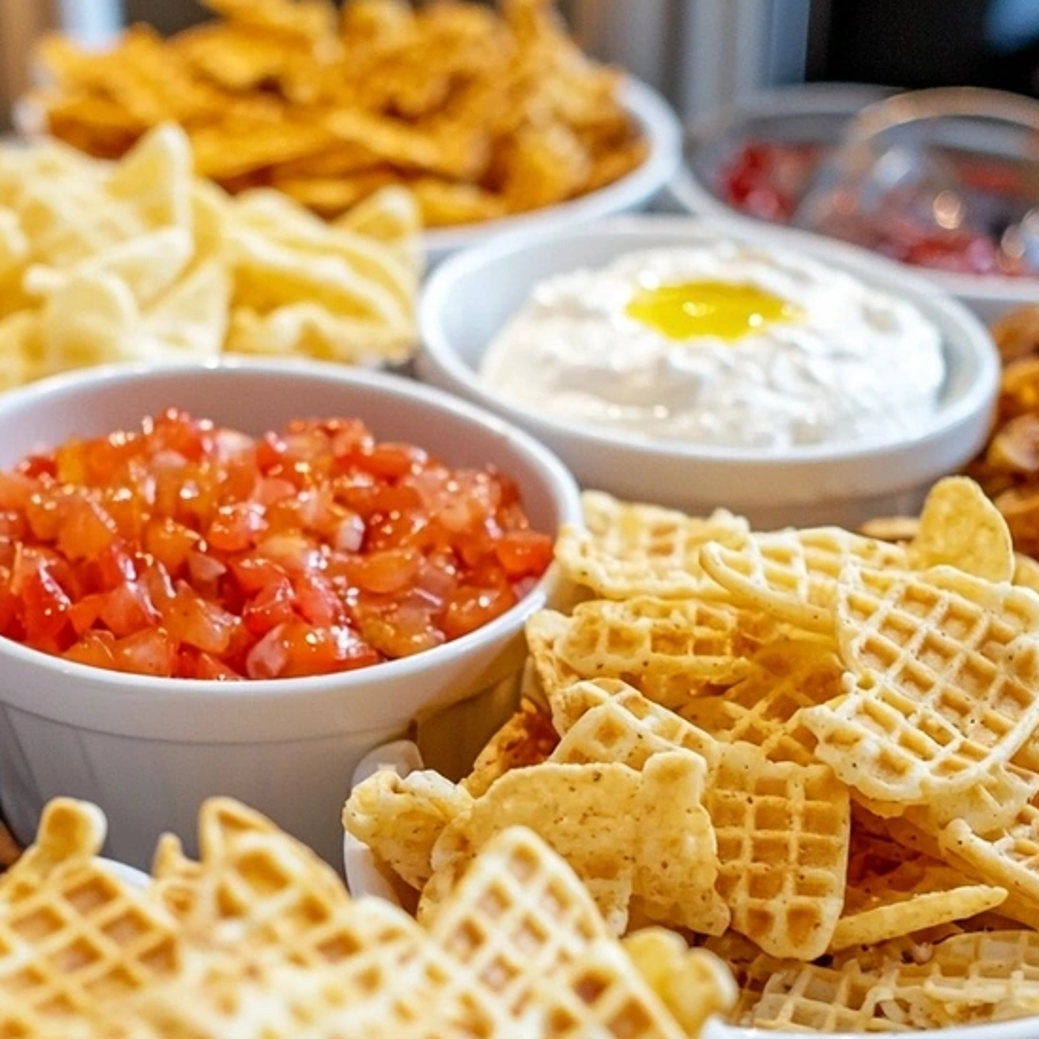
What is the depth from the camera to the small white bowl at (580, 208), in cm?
88.3
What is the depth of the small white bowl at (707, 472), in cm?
75.2
